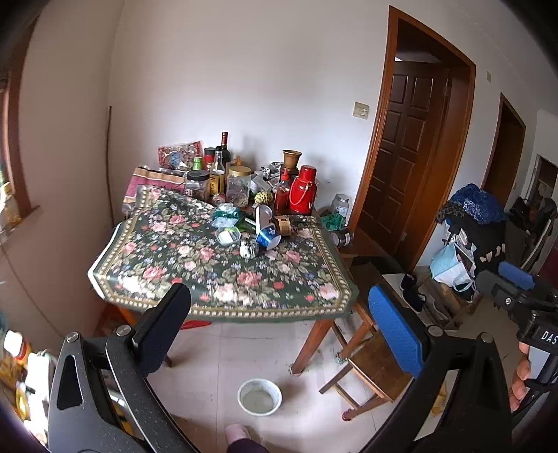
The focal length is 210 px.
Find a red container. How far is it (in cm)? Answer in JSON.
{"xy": [303, 189], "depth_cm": 81.3}
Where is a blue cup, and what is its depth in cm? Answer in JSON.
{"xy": [268, 238], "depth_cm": 62.1}
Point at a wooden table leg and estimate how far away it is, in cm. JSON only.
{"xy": [320, 328], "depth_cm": 65.9}
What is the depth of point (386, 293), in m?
0.095
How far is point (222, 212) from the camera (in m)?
0.699
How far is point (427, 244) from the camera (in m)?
1.532
